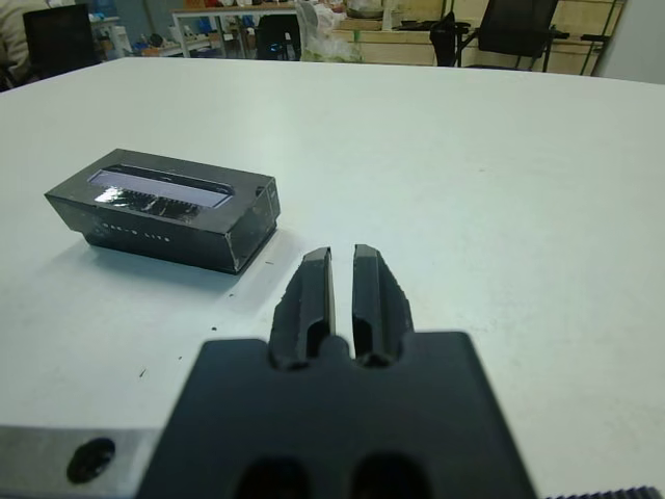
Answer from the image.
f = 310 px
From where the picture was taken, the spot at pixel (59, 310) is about 5.9 in away.
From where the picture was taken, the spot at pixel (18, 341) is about 5.4 in away.
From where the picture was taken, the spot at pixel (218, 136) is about 12.8 in away.
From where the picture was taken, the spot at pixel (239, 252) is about 6.4 in away.
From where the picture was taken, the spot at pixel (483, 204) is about 8.4 in away.
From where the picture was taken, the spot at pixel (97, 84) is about 21.0 in away.
